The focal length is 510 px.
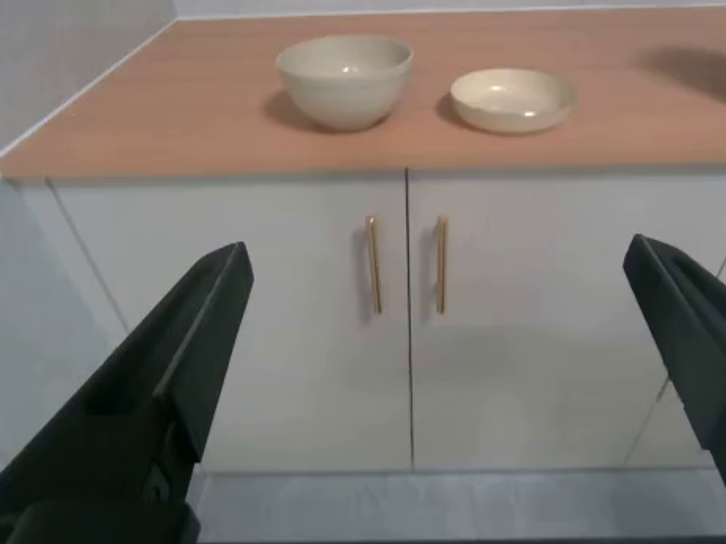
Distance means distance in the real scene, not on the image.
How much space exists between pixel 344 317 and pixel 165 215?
0.239 m

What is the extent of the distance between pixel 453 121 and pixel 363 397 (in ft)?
1.398

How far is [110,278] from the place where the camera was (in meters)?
0.617

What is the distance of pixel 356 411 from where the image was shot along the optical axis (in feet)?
2.614

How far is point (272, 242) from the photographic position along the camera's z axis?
576 millimetres

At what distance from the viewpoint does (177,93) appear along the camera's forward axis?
648mm

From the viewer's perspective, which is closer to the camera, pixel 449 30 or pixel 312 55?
pixel 312 55

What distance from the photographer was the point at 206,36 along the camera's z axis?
85.3cm

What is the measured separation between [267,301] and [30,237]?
253 millimetres

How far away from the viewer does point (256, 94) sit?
644 mm

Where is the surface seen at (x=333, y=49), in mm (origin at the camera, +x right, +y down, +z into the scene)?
(-32, -245, 568)

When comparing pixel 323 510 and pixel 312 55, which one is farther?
pixel 323 510

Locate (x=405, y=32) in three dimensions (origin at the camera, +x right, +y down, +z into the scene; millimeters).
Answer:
(70, -393, 835)

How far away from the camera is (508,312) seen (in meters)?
0.637

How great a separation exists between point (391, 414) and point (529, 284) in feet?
1.064

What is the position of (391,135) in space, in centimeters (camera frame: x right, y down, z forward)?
(2.9, -13.8, 51.8)

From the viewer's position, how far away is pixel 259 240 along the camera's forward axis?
1.887 feet

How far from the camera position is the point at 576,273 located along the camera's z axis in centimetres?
59.2

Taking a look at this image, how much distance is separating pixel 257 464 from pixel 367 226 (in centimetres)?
59.8

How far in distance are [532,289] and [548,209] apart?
11.5cm

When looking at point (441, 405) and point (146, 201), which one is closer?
point (146, 201)
